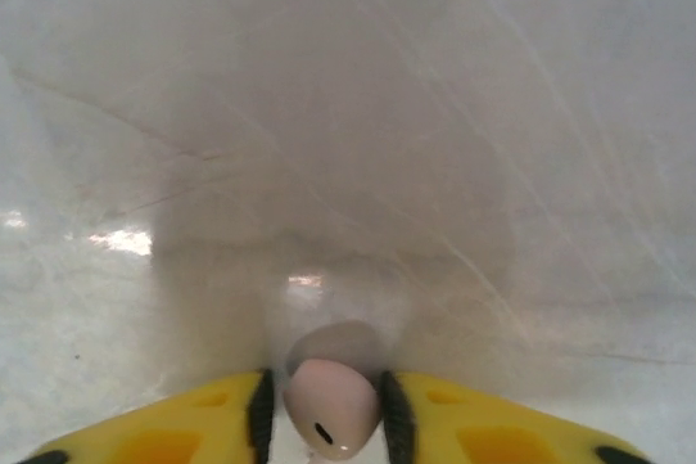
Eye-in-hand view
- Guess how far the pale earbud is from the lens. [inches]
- About 3.3 inches.
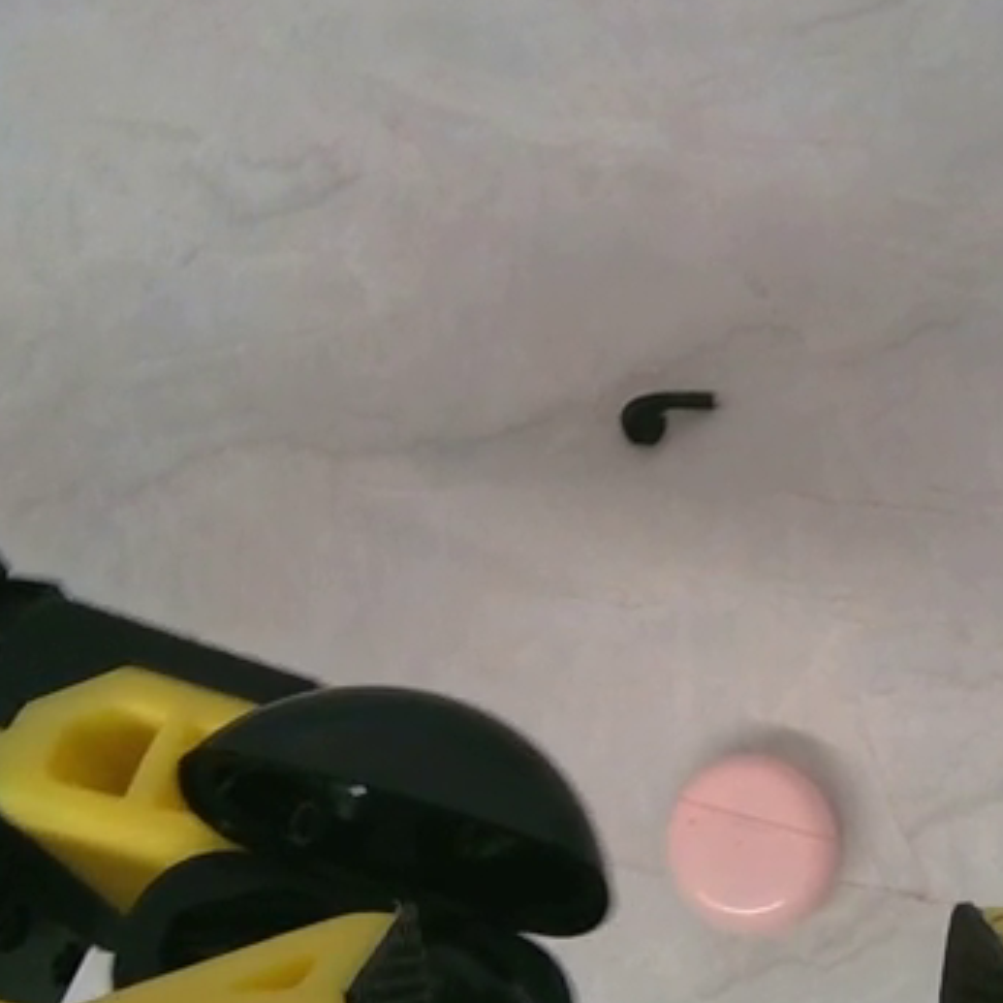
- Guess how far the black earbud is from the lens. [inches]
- About 15.0 inches.
